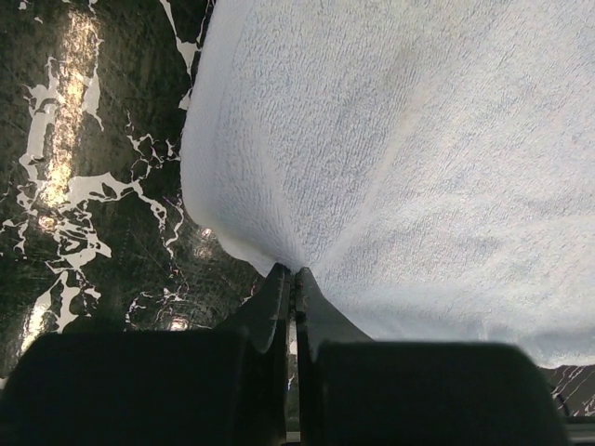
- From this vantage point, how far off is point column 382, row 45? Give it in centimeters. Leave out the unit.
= 16.3
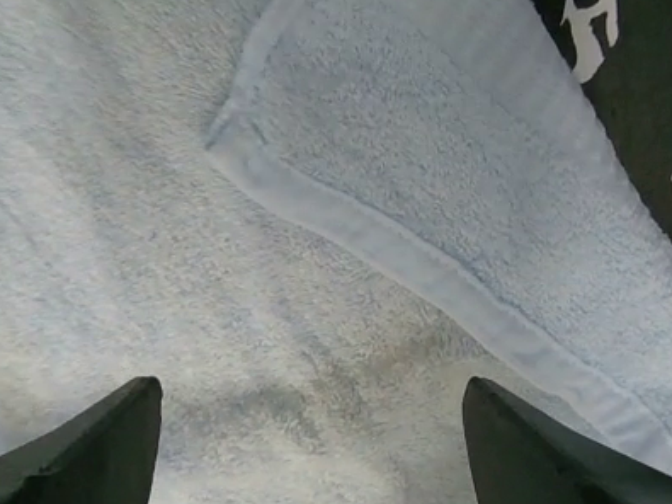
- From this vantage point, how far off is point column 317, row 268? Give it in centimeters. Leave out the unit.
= 20.4
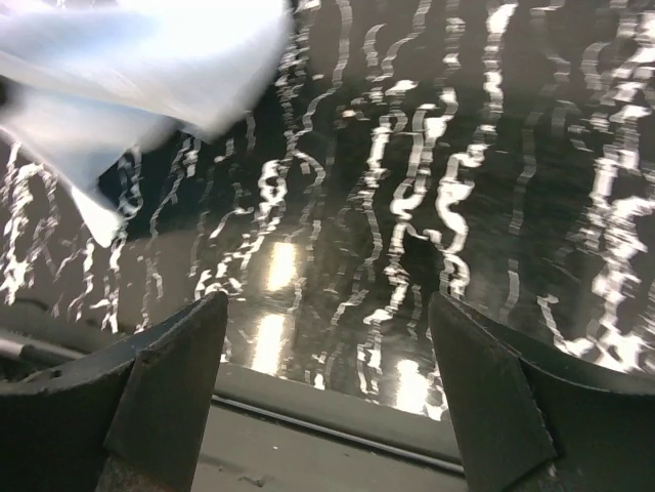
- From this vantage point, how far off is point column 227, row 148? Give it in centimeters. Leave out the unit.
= 40.0
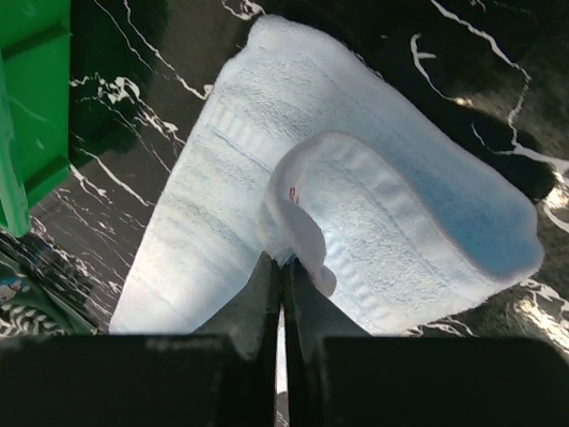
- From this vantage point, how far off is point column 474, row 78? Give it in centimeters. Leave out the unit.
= 13.5
